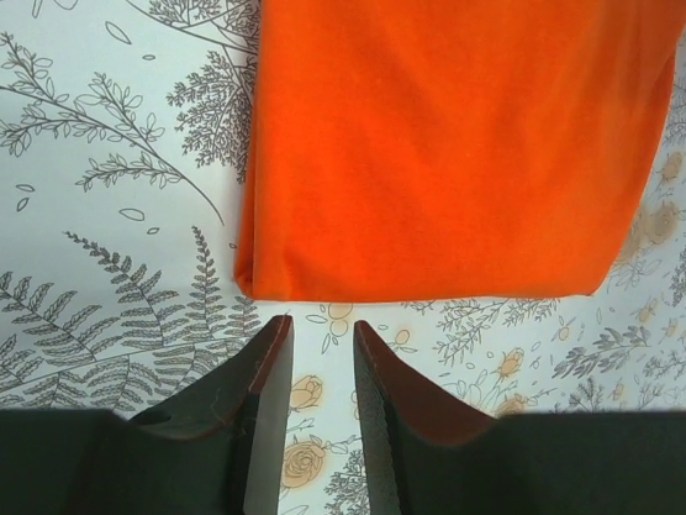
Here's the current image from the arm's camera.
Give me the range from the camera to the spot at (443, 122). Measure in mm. 199mm
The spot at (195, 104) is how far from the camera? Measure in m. 0.172m
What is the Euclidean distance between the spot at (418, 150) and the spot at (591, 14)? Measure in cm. 10.6cm
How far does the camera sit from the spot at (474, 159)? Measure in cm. 21.1cm
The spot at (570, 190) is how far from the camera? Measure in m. 0.248m
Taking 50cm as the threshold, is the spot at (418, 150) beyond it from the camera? no
